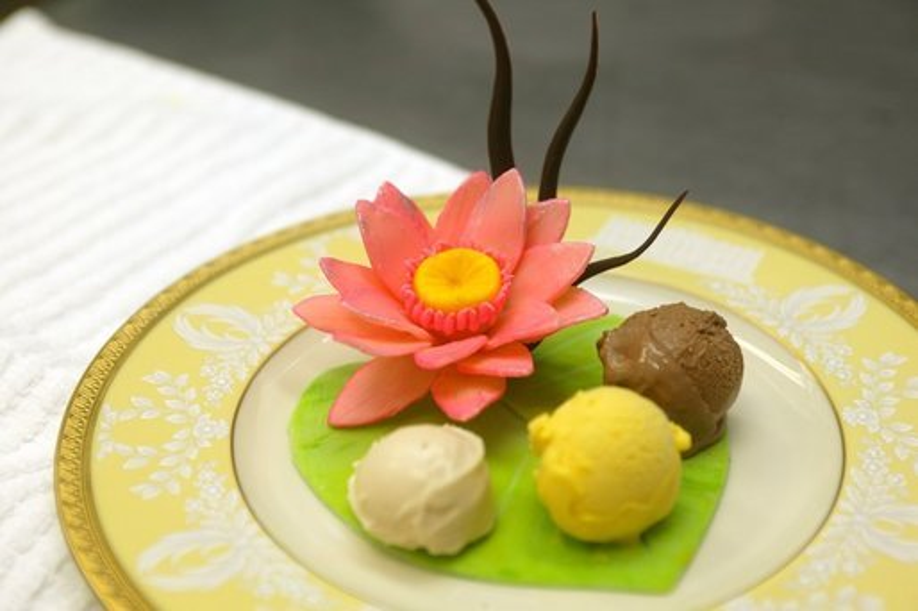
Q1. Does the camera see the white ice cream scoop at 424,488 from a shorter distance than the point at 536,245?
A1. yes

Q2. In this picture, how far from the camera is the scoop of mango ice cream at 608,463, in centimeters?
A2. 44.8 cm

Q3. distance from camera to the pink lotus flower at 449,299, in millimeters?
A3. 492 mm

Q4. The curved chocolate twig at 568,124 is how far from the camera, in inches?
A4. 20.2 in

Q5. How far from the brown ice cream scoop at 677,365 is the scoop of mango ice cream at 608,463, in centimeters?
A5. 4.9 cm

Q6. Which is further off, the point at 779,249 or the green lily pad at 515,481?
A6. the point at 779,249

